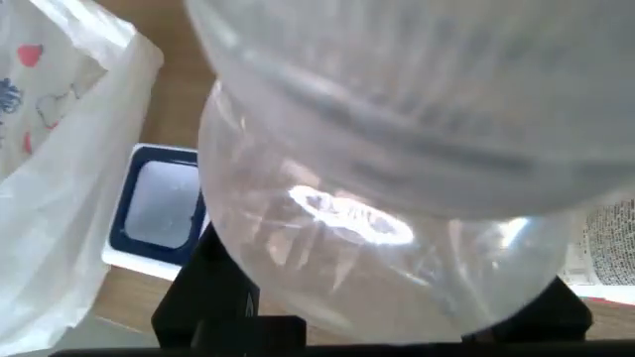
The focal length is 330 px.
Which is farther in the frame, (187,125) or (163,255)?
(187,125)

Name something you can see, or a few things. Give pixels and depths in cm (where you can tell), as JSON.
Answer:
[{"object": "white barcode scanner", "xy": [159, 214], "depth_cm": 27.3}, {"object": "bottle", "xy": [398, 198]}]

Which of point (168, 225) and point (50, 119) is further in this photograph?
point (50, 119)

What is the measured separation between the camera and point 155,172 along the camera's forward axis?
0.284 meters

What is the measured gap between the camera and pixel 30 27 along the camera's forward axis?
0.356 metres

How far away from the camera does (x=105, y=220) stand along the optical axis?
30.4 centimetres

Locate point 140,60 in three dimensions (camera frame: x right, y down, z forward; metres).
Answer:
(-0.191, -0.123, 0.348)

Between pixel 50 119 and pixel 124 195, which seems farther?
pixel 50 119

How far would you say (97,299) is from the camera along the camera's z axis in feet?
1.025

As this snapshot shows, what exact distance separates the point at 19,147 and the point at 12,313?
18.0 cm

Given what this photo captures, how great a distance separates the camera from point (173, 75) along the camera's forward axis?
1.340 feet

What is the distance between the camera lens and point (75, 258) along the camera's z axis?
0.284 metres

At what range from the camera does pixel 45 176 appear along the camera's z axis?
24.6 centimetres

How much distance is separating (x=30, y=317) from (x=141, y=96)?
0.229 metres

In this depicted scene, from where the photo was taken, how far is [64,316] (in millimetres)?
279

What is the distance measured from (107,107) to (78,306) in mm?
181

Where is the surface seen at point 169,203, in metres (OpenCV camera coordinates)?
(-0.126, 0.025, 0.275)

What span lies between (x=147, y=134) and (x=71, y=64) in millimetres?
134
